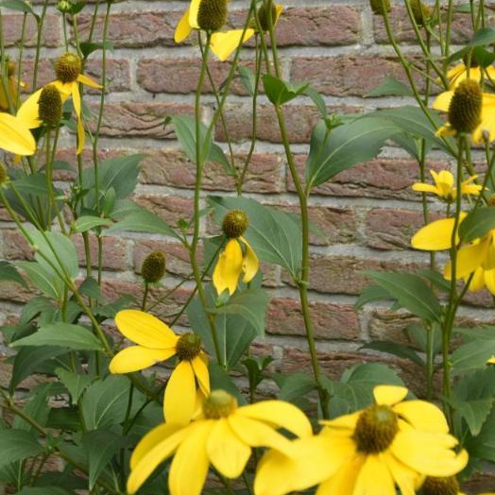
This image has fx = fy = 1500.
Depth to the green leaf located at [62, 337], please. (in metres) 1.21 m
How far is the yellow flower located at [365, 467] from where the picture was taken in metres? 0.92 m
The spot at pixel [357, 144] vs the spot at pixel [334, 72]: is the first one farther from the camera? No
